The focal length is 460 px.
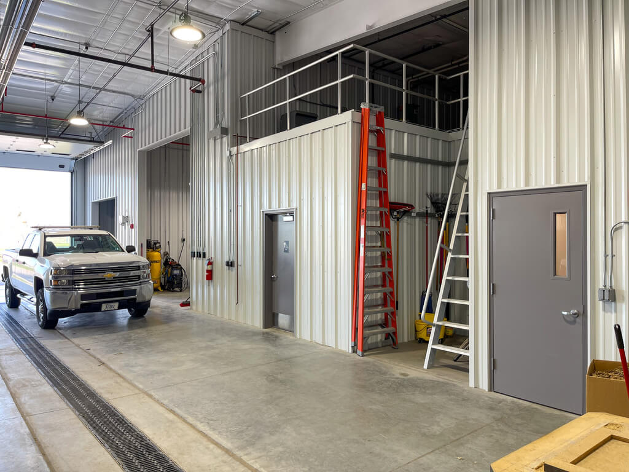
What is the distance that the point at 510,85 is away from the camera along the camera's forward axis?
17.9ft

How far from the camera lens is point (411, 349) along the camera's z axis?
767 cm

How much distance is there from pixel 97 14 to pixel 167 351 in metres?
7.31

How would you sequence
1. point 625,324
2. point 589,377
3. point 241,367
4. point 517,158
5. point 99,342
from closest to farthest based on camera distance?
point 589,377, point 625,324, point 517,158, point 241,367, point 99,342

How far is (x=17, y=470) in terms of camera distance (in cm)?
364

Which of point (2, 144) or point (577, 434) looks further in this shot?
point (2, 144)

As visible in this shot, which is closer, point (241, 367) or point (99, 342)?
point (241, 367)

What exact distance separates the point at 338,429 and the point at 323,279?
365cm

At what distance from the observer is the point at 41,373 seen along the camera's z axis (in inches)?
248

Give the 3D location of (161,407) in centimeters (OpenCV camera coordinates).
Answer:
(-170, 190, 508)

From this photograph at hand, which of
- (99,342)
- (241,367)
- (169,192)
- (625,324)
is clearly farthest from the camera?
(169,192)

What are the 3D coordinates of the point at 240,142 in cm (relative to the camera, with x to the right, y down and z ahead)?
(-172, -216, 1059)

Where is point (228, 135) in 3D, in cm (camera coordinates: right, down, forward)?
(-197, -231, 1048)

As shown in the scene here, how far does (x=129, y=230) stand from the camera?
53.7 feet

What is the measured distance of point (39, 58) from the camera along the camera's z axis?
11.8 metres

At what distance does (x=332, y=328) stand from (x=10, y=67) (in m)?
8.43

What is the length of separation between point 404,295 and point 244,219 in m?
3.90

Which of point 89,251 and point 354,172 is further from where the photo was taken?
point 89,251

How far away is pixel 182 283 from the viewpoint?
16297 mm

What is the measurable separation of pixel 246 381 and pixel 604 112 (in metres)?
5.17

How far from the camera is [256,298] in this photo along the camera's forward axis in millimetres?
9633

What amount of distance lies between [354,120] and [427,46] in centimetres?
540

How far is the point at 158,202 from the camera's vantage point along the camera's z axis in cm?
1659
